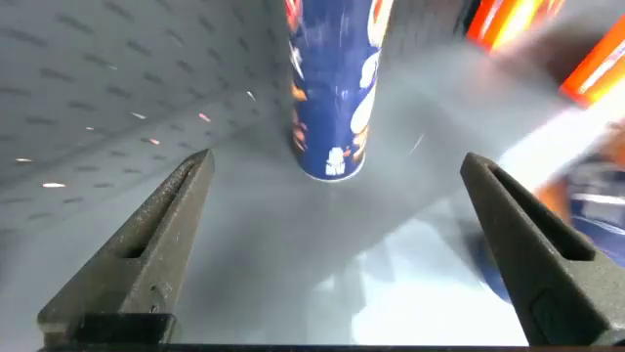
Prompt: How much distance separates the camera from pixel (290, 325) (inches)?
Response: 8.8 inches

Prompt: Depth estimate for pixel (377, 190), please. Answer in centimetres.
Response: 29.4 centimetres

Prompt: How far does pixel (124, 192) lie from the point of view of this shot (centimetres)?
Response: 28.2 centimetres

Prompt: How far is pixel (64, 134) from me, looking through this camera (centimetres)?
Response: 22.6 centimetres

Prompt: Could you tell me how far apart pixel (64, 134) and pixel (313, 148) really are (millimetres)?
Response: 181 millimetres

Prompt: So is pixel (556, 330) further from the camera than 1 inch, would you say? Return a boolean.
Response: True

